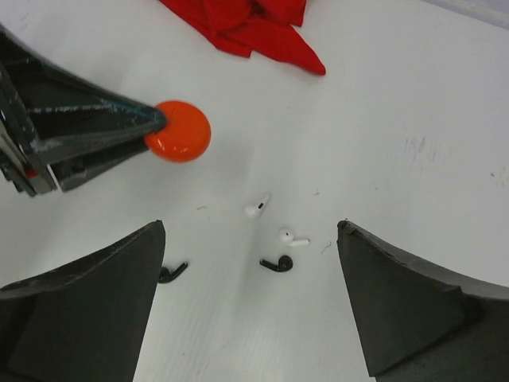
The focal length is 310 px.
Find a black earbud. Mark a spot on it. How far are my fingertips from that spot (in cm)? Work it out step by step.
Where the fingertips would meet: at (250, 227), depth ≈ 14.9 cm
Black earbud: at (285, 263), depth ≈ 30.6 cm
Ahead = object depth − fingertip depth = 30.6 − 14.9 = 15.7 cm
Right of the fingertips ≈ 3.2 cm
Down from the fingertips ≈ 5.4 cm
Straight-line distance = √(ahead² + right² + down²) = √(15.7² + 3.2² + 5.4²) = 16.9 cm
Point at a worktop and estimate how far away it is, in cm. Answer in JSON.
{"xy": [413, 119], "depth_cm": 38.6}
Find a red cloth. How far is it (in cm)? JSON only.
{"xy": [246, 24], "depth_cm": 37.3}
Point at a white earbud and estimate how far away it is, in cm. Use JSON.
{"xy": [256, 208], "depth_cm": 31.5}
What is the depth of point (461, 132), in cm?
39.0
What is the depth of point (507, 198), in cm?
37.0
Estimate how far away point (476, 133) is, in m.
0.392
